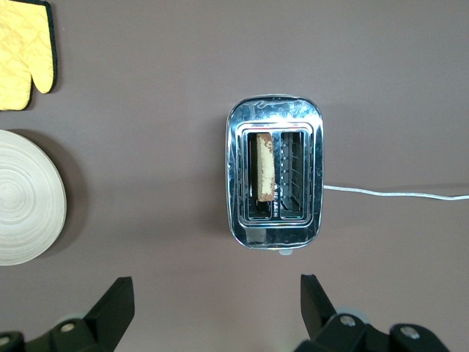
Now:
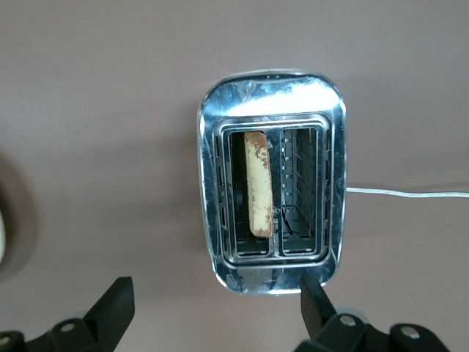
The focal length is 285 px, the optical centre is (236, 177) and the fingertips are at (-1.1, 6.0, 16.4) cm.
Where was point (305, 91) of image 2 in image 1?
[297, 108]
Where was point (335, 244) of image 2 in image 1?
[317, 212]
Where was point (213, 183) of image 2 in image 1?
[235, 166]
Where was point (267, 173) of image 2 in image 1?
[271, 156]
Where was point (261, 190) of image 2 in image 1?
[267, 166]
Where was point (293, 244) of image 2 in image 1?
[288, 214]
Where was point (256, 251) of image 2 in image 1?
[261, 216]
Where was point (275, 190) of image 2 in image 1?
[276, 171]
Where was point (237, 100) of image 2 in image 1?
[253, 112]
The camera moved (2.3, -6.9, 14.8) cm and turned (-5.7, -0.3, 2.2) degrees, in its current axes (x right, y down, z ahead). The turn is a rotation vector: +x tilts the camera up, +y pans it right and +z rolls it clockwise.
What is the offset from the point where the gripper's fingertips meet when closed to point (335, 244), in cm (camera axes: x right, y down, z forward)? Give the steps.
Same point in image 1: (317, 212)
Lens distortion: small
Corrected for the turn = (317, 212) rotated by (5.7, 0.3, -2.2) degrees = (319, 180)
Parallax in y = 180 - 244 = -64 px
Pixels from centre = 180 - 177 = 3 px
Depth = (focal length · move down - pixels from centre · move ahead) / parallax = (285 · (-6.9) - 3 · 14.8) / (-64) = (-1966.5 - 44.4) / (-64) = -2010.9 / (-64) = 31.4 cm
Right of the camera ≈ 11.1 cm
Down from the camera ≈ 7.5 cm
From the fingertips = (right, down, depth) - fingertips = (11.1, 7.5, 31.4) - (-1.1, 6.0, 16.4) = (12.2, 1.5, 15.0) cm
Between the fingers? no
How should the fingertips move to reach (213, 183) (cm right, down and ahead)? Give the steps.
Same point in image 1: (235, 166)
Lens distortion: small
Corrected for the turn = (235, 166) rotated by (5.7, 0.3, -2.2) degrees = (236, 137)
Parallax in y = 137 - 183 = -46 px
Pixels from centre = 137 - 177 = -40 px
Depth = (focal length · move down - pixels from centre · move ahead) / parallax = (285 · (-6.9) - (-40) · 14.8) / (-46) = (-1966.5 - (-592)) / (-46) = -1374.5 / (-46) = 29.9 cm
Right of the camera = (x - centre x) · depth / focal length = (213 - 236) · 29.9 / 285 = -2.4 cm
Down from the camera = (y - centre y) · depth / focal length = (183 - 177) · 29.9 / 285 = 0.6 cm
From the fingertips = (right, down, depth) - fingertips = (-2.4, 0.6, 29.9) - (-1.1, 6.0, 16.4) = (-1.3, -5.4, 13.5) cm
Between the fingers? no
